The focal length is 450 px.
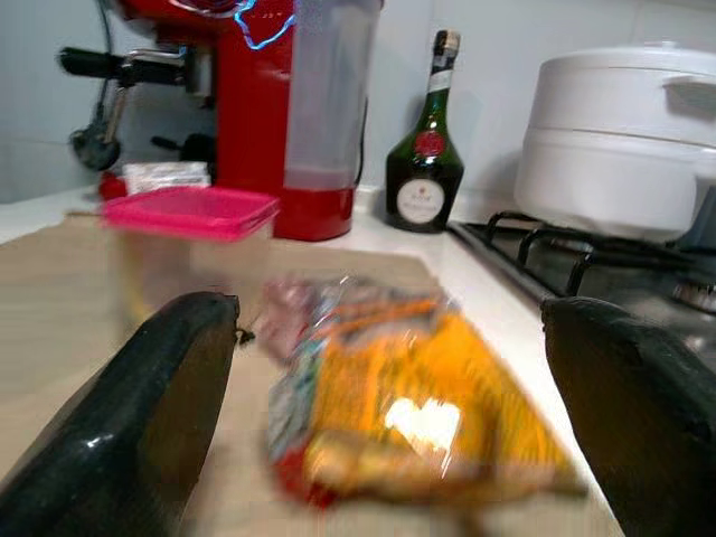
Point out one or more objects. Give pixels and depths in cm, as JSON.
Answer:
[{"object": "yellow bag", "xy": [415, 414], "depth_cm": 12.6}]

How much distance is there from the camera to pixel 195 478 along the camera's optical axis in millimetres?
80

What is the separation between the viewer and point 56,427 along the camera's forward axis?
57 mm

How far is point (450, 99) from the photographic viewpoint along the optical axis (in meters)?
0.619

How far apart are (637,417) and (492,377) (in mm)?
77

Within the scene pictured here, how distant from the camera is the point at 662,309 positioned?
1.101ft

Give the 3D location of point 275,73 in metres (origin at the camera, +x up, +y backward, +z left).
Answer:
(0.169, -0.398, 0.073)

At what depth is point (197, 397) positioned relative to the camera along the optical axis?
77 millimetres

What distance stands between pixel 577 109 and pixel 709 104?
0.104 metres

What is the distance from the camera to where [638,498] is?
7.1cm

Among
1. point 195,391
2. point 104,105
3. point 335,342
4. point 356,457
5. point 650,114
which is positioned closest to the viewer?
point 195,391

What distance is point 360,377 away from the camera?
0.137 metres

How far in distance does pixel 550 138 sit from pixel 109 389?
0.487 m

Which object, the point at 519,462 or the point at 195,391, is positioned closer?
the point at 195,391

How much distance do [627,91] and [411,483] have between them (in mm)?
424

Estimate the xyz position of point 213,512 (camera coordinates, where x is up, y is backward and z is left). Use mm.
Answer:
(-67, -121, 39)

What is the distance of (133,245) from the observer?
18.5cm

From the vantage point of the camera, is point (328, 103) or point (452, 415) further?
point (328, 103)
